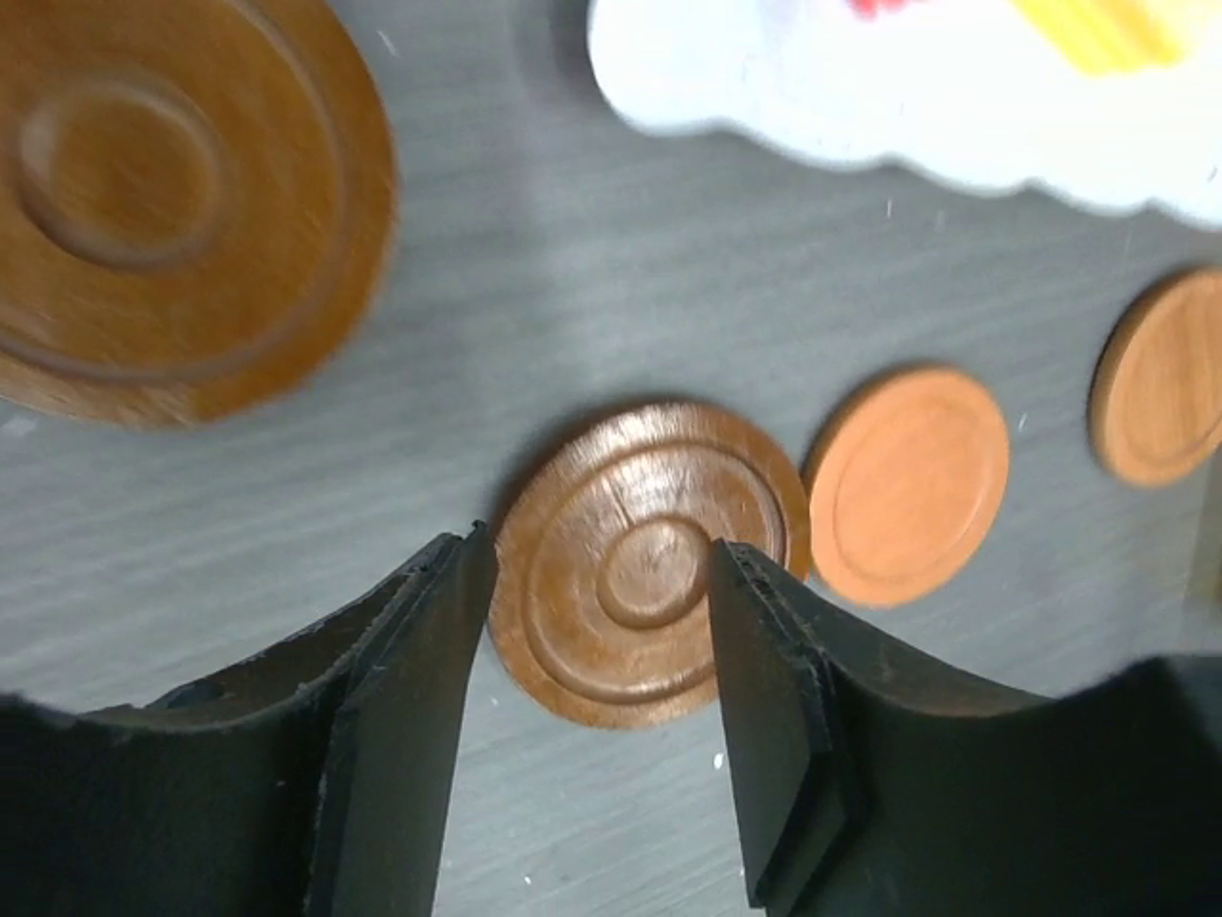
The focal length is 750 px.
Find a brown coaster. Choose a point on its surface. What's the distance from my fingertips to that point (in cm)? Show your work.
Where the fingertips would meet: pixel (595, 554), depth ≈ 14.9 cm
Brown coaster: pixel (600, 606), depth ≈ 23.0 cm
Forward = object depth - fingertip depth = 23.0 - 14.9 = 8.1 cm
Right of the fingertips ≈ 0.0 cm
Down from the fingertips ≈ 2.6 cm
Distance = sqrt(forward^2 + right^2 + down^2) = sqrt(8.1^2 + 0.0^2 + 2.6^2) = 8.5 cm
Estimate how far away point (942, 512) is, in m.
0.28
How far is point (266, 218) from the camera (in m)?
0.17
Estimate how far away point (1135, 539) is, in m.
0.33
